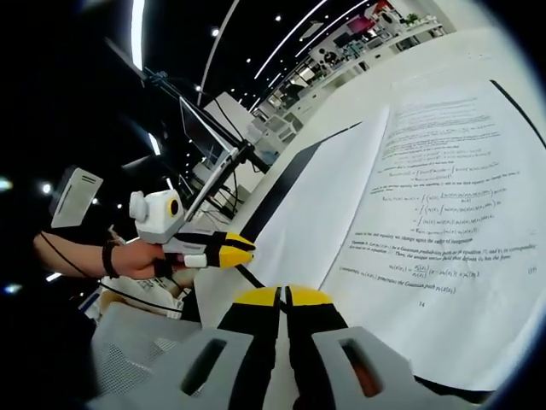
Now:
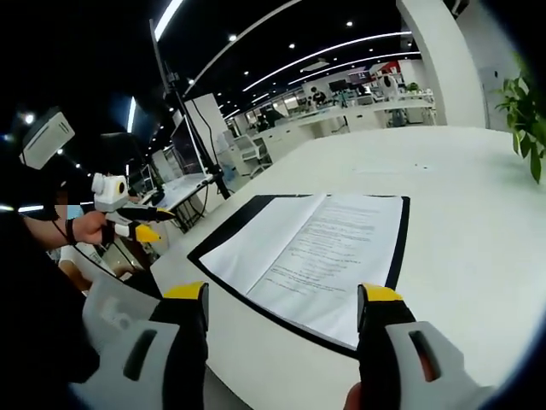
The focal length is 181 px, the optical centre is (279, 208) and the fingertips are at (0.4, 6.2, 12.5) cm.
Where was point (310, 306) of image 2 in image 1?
[478, 319]
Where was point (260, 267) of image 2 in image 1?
[328, 247]
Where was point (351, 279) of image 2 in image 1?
[531, 213]
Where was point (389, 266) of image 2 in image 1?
out of view
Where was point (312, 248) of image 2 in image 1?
[418, 177]
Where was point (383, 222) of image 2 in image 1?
[493, 107]
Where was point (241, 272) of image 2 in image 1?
[294, 263]
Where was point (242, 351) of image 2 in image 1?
out of view
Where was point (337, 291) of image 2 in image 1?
[524, 255]
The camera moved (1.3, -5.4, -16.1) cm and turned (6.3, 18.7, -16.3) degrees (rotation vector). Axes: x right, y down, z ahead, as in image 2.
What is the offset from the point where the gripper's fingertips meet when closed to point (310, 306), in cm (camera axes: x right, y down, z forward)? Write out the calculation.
Match in image 1: (478, 319)
Lens distortion: too large to triangulate
Depth by eye ≈ 20.4 cm
Right of the camera ≈ 3.9 cm
Down from the camera ≈ 12.4 cm
From the fingertips = (right, down, depth) - fingertips = (3.9, 12.4, 20.4) - (0.4, 6.2, 12.5) = (3.5, 6.2, 7.9) cm
Is that point where the fingertips would close? no
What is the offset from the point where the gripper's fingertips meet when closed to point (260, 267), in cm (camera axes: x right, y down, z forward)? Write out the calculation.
Match in image 1: (328, 247)
Lens distortion: small
Corrected for the turn = (328, 247) rotated by (-6.3, -18.7, 16.3) degrees = (253, 271)
Disparity in x = 253 - 260 = -7 px, too small to triangulate
Depth by eye ≈ 30.7 cm
Right of the camera ≈ -3.3 cm
Down from the camera ≈ 10.4 cm
From the fingertips = (right, down, depth) - fingertips = (-3.3, 10.4, 30.7) - (0.4, 6.2, 12.5) = (-3.7, 4.2, 18.2) cm
Is that point where the fingertips would close? no
